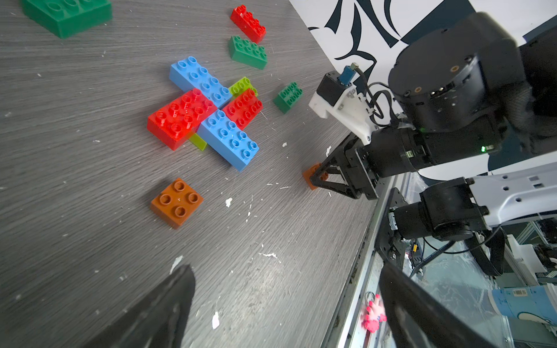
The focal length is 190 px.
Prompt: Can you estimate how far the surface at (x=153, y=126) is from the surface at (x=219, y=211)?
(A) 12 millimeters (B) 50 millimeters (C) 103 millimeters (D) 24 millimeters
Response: (C) 103 millimeters

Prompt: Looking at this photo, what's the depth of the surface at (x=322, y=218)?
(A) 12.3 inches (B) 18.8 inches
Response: (A) 12.3 inches

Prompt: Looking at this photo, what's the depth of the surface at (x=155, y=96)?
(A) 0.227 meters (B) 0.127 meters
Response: (A) 0.227 meters

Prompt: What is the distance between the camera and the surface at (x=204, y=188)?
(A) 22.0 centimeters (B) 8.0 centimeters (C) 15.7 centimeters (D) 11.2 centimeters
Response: (A) 22.0 centimeters

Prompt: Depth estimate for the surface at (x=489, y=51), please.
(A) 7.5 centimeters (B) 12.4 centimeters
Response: (B) 12.4 centimeters

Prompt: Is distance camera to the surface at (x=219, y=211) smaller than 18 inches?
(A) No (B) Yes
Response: (B) Yes

